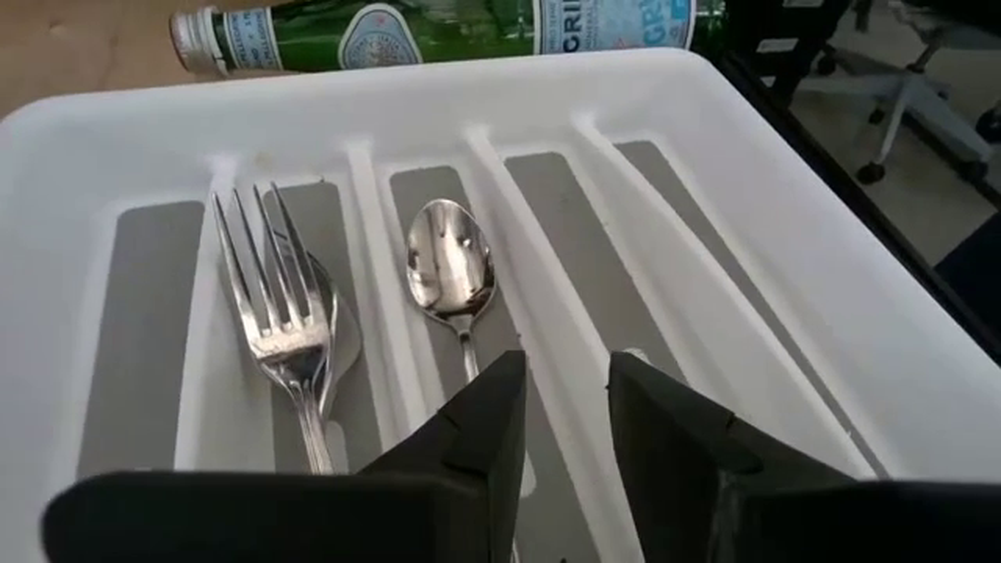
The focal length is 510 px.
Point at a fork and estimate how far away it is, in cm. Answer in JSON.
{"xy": [287, 343], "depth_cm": 17.0}
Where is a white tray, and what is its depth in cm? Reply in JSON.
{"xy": [810, 338], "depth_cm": 21.2}
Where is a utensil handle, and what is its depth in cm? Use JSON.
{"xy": [304, 398], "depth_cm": 16.5}
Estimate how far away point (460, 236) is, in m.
0.20
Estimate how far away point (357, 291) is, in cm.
20.2
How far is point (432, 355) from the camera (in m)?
0.19
